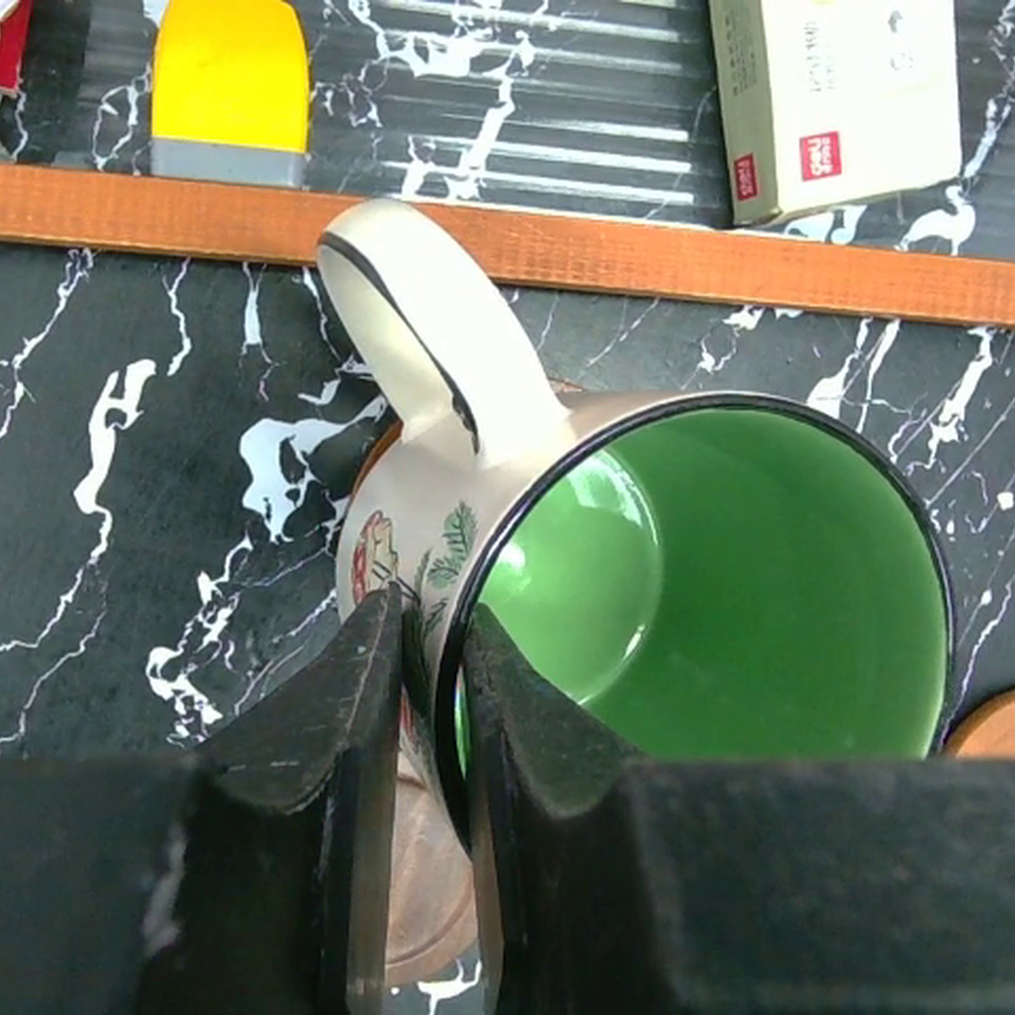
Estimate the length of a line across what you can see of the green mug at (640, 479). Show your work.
Actual size ≈ 11.0 cm
Opposite edges: (342, 533), (864, 439)
Size in pixels = √((864 - 342)² + (533 - 439)²) = 530 px
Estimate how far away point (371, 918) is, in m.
0.09
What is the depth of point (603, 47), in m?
0.26
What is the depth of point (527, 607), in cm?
21.5
